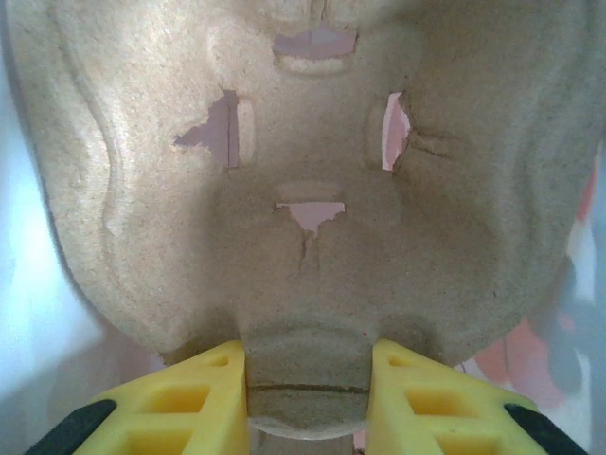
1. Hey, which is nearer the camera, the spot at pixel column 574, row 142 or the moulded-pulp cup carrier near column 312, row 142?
The spot at pixel column 574, row 142.
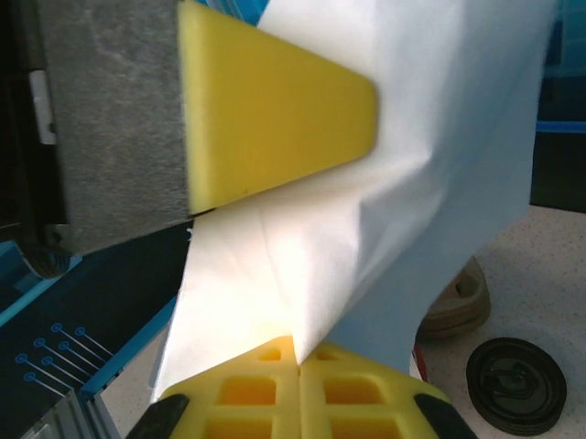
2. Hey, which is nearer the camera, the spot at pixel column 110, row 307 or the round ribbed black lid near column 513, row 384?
The round ribbed black lid near column 513, row 384.
